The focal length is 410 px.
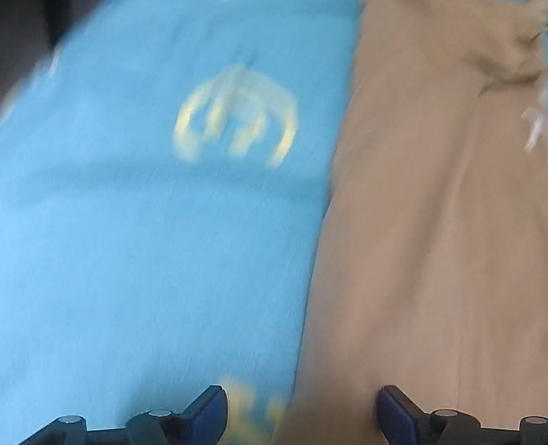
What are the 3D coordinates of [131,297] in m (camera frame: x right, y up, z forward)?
(-0.064, -0.031, 0.173)

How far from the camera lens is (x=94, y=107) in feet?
0.728

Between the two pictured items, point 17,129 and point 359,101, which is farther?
point 359,101

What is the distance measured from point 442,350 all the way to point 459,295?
0.121 ft

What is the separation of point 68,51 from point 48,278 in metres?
0.173

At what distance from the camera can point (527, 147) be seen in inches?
12.02

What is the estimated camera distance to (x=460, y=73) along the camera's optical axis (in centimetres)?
32.7

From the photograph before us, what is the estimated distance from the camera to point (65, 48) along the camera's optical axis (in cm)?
24.9

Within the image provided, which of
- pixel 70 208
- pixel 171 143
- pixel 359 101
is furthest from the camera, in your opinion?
pixel 359 101

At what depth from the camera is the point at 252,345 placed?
0.573ft

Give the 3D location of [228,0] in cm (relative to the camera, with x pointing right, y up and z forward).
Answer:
(-3.9, 18.4, 30.1)

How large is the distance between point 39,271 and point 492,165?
30.1cm

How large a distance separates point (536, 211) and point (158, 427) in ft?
0.989

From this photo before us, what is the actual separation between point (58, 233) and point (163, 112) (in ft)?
0.301

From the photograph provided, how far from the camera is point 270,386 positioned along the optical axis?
0.548 feet

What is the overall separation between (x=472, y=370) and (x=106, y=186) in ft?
0.704

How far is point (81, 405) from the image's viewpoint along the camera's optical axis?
14.4cm

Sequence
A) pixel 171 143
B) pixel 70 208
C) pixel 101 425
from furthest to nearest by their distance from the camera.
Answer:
pixel 171 143
pixel 70 208
pixel 101 425

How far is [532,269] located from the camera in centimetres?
24.3

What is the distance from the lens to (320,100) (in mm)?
263

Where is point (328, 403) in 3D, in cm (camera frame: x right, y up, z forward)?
(2.4, -7.8, 16.6)

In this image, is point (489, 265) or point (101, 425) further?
point (489, 265)

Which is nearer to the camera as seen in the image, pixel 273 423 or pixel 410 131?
pixel 273 423
